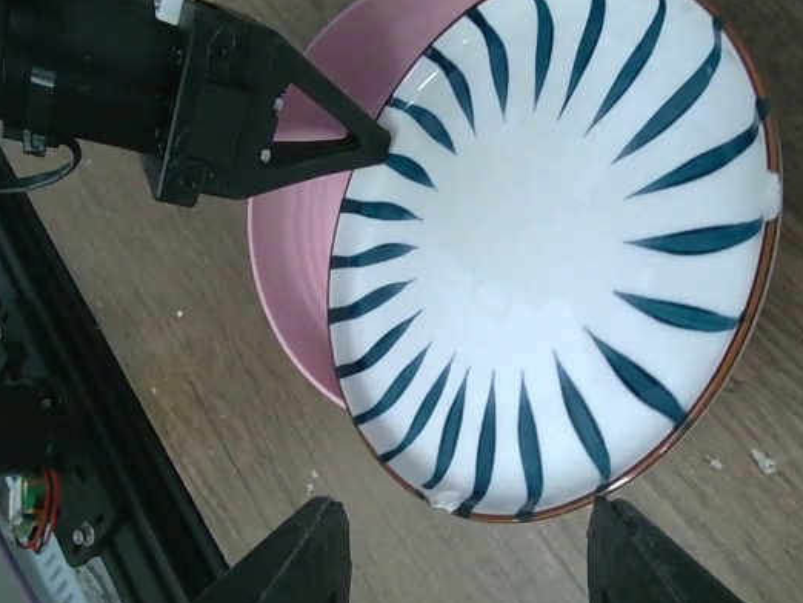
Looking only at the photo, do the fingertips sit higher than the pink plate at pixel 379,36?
no

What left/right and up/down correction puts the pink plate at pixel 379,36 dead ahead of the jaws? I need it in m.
0.044 left; 0.072 up

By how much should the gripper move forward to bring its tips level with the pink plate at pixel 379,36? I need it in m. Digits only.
0.243

